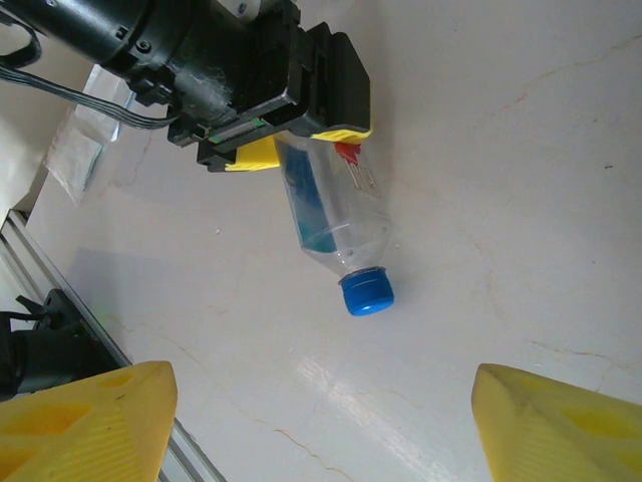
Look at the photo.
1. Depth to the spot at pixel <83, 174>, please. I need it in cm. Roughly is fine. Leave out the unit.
49
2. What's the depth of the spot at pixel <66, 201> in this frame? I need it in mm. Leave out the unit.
518
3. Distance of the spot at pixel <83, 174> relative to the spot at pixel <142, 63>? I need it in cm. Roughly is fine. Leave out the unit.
39
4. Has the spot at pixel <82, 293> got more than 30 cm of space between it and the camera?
Yes
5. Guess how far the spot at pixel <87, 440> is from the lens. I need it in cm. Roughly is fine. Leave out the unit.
6
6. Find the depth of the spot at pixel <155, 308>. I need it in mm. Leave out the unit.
390
